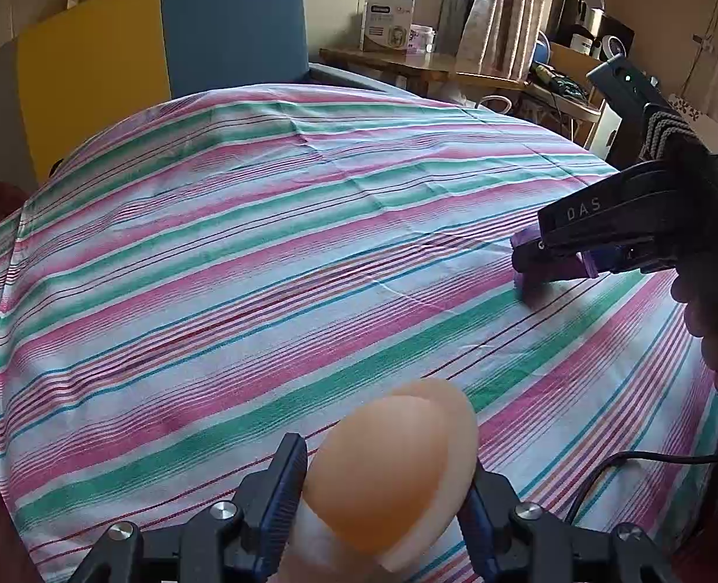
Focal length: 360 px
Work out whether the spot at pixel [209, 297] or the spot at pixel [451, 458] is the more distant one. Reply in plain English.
The more distant is the spot at pixel [209, 297].

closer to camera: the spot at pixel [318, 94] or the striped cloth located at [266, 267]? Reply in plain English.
That's the striped cloth located at [266, 267].

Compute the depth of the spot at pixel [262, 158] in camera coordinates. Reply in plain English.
Somewhere near 0.356 meters.

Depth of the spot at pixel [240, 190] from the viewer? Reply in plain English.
The depth is 0.310 meters.

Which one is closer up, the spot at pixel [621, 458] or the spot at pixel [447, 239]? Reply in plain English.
It's the spot at pixel [621, 458].

